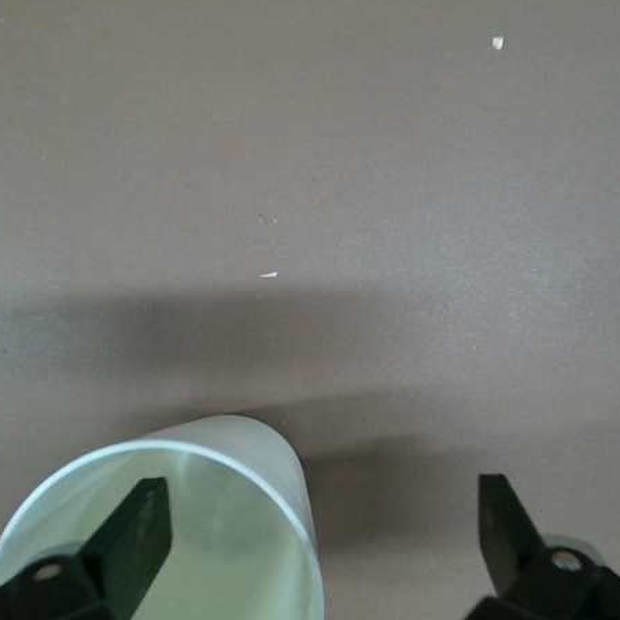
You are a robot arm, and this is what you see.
The gripper's remaining advance to be level with the cup is 3cm.
In image space, the end effector points at the cup after moving down.
The cup is positioned to the gripper's left.
